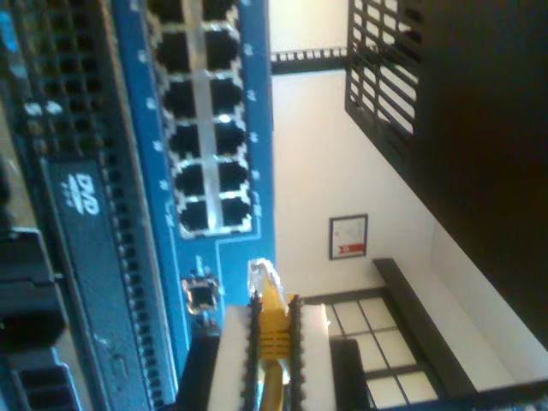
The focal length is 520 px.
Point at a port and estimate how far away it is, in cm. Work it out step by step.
Position in the image: (221, 46)
Edge pixels: (221, 31), (223, 69)
Apparent span = sqrt((223 - 221)**2 + (69 - 31)**2) = 38 px
Physical span ~ 1.1 cm
Depth = focal length * physical span / apparent span = 520 * 1.1 / 38 = 15.1 cm
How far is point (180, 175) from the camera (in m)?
0.173
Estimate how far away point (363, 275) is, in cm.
353.5
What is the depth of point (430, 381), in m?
2.757
